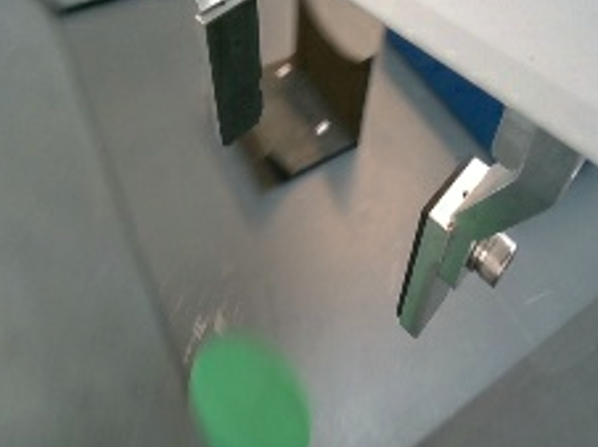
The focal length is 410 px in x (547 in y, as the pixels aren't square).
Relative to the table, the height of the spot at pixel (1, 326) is 8.1 centimetres.
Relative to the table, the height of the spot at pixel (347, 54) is 6.2 centimetres.
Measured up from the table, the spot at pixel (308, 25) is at 4.7 centimetres.
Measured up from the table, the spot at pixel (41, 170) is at 5.1 centimetres.
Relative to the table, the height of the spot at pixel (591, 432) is 6.6 centimetres.
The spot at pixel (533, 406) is 3.8 centimetres above the table.
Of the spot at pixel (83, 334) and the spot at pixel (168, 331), the spot at pixel (168, 331) is lower.
